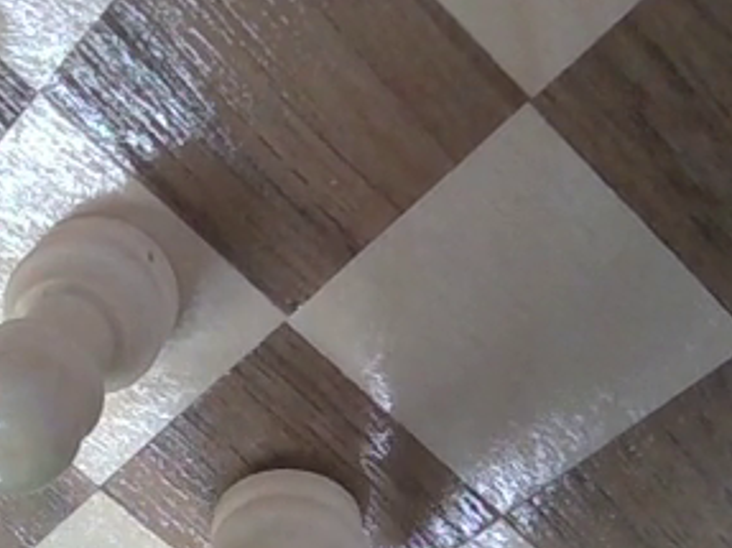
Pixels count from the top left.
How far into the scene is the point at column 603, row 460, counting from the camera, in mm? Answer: Around 98 millimeters
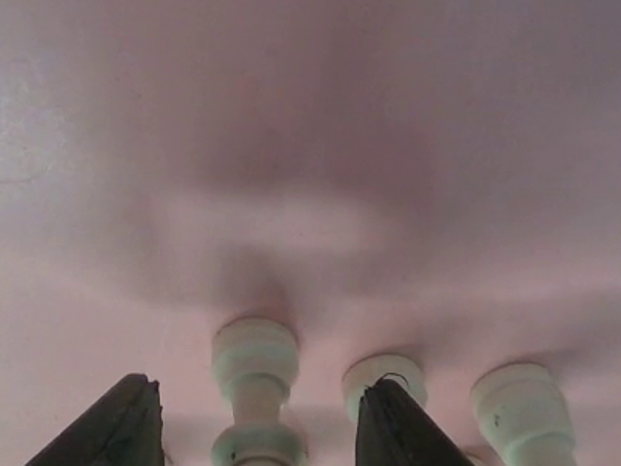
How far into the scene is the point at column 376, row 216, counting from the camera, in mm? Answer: Around 103 millimeters
